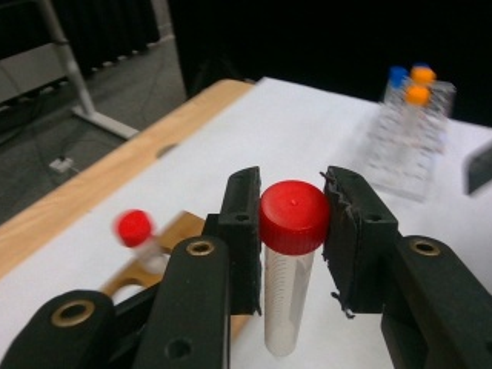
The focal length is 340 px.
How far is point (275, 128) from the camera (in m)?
0.50
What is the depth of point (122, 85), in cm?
204.0
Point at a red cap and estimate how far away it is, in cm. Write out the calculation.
Location: (294, 206)
Edge pixels: (294, 180), (294, 254)
Span in the image = 254 - 180 = 74 px
Actual span ~ 2.1 cm
Distance from the camera = focal length * actual span / span in the image = 340 * 2.1 / 74 = 9.6 cm
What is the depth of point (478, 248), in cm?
33.0
